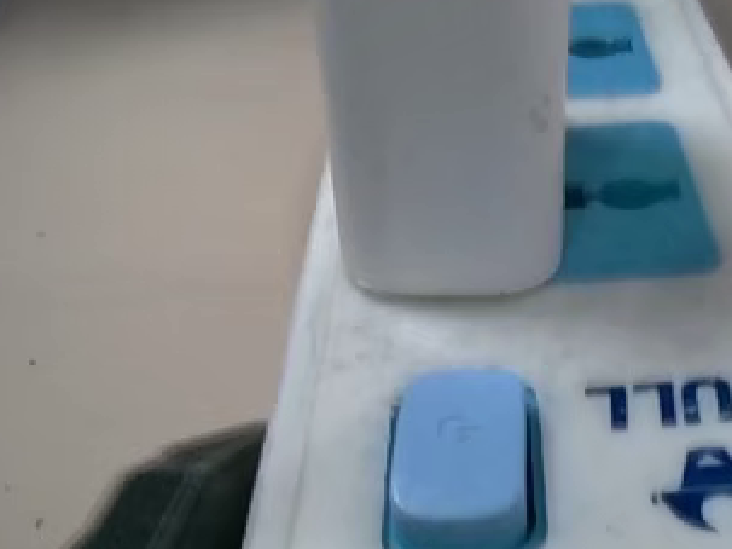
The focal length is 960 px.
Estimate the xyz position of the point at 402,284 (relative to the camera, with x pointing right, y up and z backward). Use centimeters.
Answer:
(0.4, -0.1, -9.4)

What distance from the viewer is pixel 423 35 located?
0.263 ft

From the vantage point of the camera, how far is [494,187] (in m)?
0.09

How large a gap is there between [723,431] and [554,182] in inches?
1.13

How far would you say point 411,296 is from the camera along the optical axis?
0.312 ft

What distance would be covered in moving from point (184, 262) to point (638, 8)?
0.09 meters

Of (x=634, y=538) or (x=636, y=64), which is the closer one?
(x=634, y=538)

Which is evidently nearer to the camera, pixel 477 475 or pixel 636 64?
pixel 477 475

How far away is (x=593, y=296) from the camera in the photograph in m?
0.09

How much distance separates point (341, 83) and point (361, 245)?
0.02 m

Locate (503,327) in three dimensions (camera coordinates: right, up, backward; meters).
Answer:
(0.013, -0.005, -0.090)

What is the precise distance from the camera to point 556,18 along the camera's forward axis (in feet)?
0.27

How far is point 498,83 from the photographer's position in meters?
0.08

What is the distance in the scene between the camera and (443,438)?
7.5cm

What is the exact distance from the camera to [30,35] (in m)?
0.27

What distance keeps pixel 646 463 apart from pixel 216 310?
9.4cm

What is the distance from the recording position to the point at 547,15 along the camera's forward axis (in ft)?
0.26

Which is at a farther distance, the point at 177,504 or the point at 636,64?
the point at 636,64

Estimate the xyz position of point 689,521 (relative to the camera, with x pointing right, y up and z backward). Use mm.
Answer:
(24, -19, -68)
